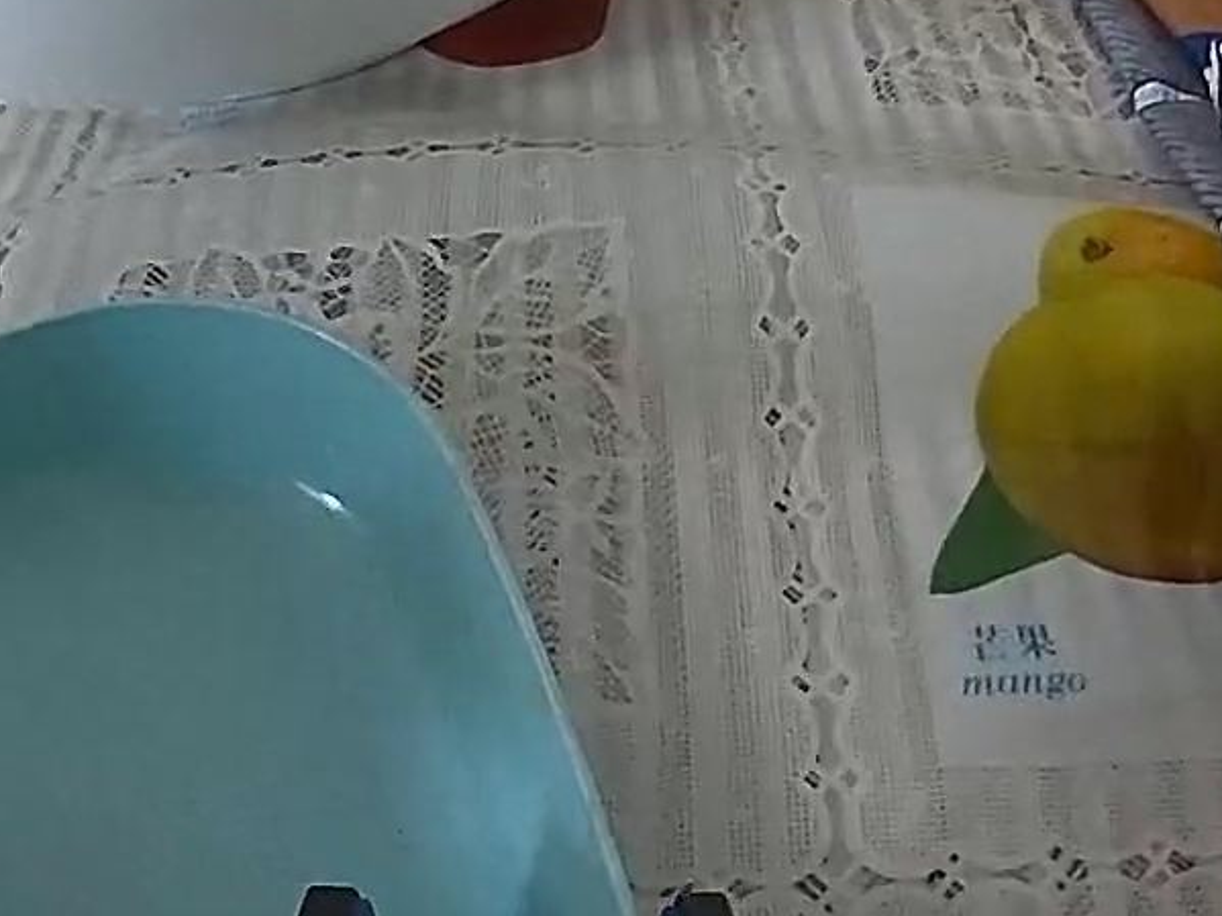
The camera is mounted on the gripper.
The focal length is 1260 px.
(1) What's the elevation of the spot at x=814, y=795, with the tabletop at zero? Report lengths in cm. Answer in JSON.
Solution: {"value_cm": 0}
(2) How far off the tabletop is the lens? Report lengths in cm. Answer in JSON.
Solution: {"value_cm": 14}
